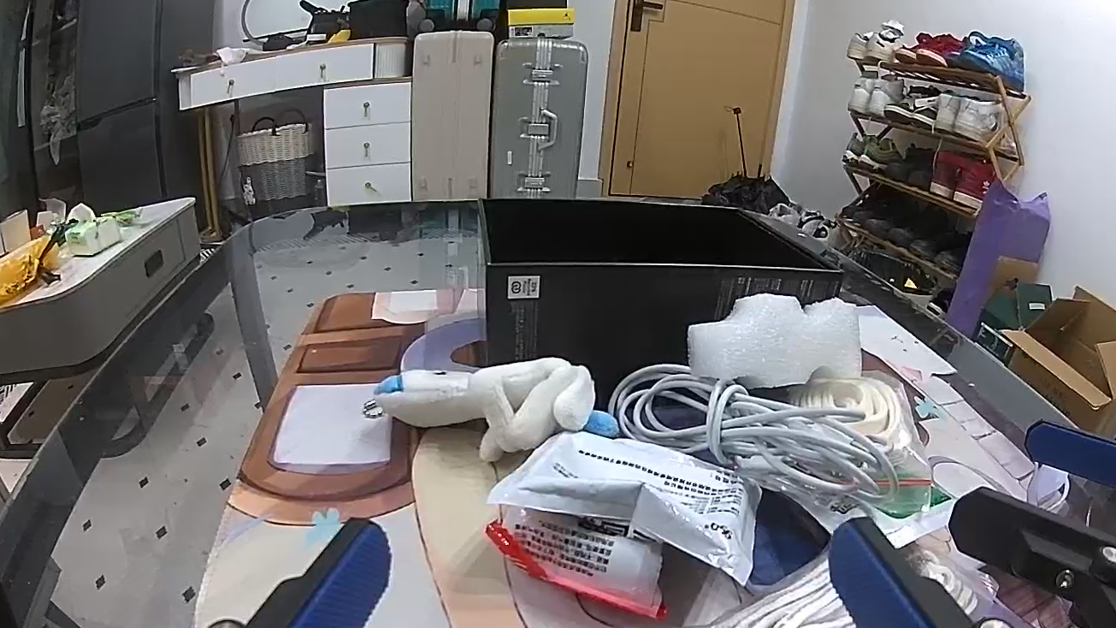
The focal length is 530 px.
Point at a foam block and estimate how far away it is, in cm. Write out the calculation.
Position in the image: (773, 342)
Opposite edges: (774, 294), (774, 387)
Apparent size = 387 − 294 = 93 px
Actual size ≈ 3.9 cm
Distance = focal length × actual size / apparent size = 530 × 3.9 / 93 = 22.2 cm
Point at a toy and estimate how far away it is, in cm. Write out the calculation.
Position in the image: (530, 399)
Opposite edges: (486, 367), (494, 460)
Apparent size = √((494 − 486)² + (460 − 367)²) = 93 px
Actual size ≈ 3.8 cm
Distance = focal length × actual size / apparent size = 530 × 3.8 / 93 = 21.7 cm
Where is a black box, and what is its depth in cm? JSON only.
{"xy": [597, 284], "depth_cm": 21.8}
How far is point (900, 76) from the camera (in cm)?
145.9
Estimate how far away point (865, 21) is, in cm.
177.0
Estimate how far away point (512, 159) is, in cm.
185.8
